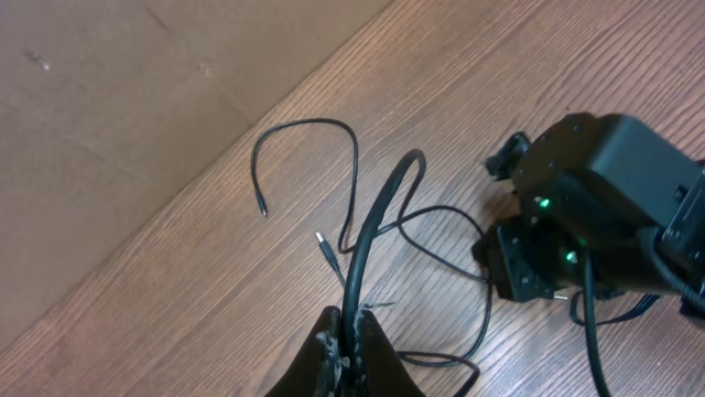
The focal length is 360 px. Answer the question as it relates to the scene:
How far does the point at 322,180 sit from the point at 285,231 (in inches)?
3.09

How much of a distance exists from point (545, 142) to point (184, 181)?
441 mm

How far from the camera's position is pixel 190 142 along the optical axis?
0.452 meters

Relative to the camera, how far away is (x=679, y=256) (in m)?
0.174

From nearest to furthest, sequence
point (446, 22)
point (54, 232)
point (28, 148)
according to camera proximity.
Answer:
point (28, 148)
point (54, 232)
point (446, 22)

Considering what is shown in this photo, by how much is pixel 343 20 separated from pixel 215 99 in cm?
20.6

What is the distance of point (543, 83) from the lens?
44.4 cm

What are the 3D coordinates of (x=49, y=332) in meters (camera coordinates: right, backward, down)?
(-0.398, -0.463, 0.174)

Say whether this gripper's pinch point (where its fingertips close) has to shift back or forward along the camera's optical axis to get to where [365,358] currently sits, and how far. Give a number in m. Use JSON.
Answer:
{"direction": "back", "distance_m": 0.030}

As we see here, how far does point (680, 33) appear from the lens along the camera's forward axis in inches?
16.95

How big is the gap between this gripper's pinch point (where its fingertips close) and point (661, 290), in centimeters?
20.2

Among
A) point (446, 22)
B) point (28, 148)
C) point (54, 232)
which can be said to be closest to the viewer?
point (28, 148)

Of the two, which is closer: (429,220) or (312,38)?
(429,220)

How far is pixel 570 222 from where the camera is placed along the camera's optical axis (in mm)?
209

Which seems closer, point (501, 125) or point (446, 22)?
point (501, 125)

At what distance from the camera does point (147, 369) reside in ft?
1.388

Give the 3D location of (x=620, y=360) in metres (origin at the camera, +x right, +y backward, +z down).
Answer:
(0.256, -0.339, 0.153)

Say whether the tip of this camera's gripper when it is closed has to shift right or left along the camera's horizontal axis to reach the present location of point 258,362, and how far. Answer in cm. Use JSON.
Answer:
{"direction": "left", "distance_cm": 10.6}

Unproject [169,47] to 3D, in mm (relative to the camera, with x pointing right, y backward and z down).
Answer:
(-186, -358, -153)

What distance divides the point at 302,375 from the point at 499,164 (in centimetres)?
28.9

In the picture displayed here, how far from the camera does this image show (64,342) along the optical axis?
1.490ft

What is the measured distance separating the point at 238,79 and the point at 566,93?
15.85 inches

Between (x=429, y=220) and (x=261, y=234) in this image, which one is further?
(x=261, y=234)

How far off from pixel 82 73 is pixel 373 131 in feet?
1.018

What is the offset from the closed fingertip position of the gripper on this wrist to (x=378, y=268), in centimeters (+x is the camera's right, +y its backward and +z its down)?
(2.9, -31.5, 4.5)

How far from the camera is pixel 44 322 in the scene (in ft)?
1.538

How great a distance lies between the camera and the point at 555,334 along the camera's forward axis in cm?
35.5
